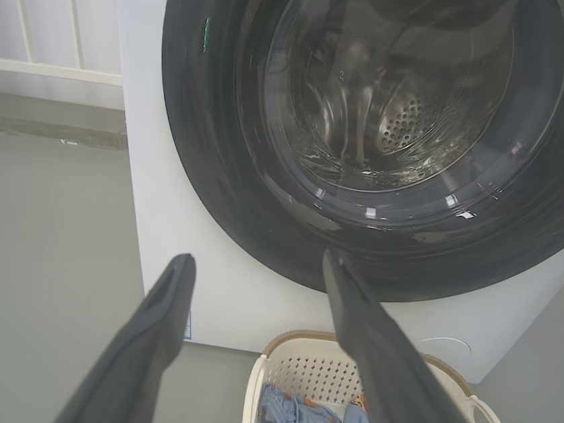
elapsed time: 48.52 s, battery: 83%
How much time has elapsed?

The elapsed time is 48.52 s.

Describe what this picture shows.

A two-fingered gripper is in front of a white front-loading washing machine with a dark round door, with a basket of cloth below it on a gray floor.

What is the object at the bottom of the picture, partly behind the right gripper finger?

It is a cream-colored laundry basket with some cloth in it.

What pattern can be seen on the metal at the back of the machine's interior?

There is a cluster of small round holes in the metal.

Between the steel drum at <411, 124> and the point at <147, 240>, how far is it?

The 3D distance between the point at <147, 240> and the steel drum at <411, 124> comes to 372mm.

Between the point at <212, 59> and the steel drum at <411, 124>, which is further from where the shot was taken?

Of the steel drum at <411, 124> and the point at <212, 59>, the more remote from the camera is the steel drum at <411, 124>.

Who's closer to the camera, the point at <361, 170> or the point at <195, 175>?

Of the point at <361, 170> and the point at <195, 175>, the shallower in depth is the point at <195, 175>.

